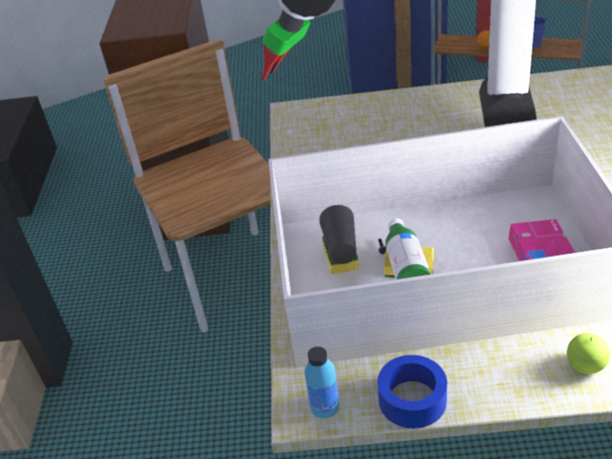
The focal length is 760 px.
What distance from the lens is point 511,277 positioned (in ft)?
4.05

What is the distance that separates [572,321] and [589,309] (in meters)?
0.04

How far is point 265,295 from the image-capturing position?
2809 millimetres

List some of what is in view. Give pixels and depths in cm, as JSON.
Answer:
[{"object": "cup", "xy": [339, 233], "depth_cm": 143.9}, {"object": "bottle", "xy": [321, 383], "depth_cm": 117.8}]

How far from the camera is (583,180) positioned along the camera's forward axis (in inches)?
57.16

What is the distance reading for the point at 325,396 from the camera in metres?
1.20

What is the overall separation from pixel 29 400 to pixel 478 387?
5.554ft

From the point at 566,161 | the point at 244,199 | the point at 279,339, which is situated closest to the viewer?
the point at 279,339

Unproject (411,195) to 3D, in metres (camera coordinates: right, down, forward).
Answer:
(0.224, -0.073, 1.608)

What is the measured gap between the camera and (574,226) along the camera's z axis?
152.1 centimetres

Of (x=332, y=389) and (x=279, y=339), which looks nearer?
(x=332, y=389)

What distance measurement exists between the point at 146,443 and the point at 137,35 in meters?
1.34

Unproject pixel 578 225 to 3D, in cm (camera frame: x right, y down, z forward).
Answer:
(54.4, -0.8, 150.9)

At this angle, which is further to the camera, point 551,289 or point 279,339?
point 279,339

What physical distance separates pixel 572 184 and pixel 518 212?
0.399ft

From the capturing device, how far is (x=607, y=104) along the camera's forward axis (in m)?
1.85

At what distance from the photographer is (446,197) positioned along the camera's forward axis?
1621mm

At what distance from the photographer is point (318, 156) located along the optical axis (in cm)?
152.1
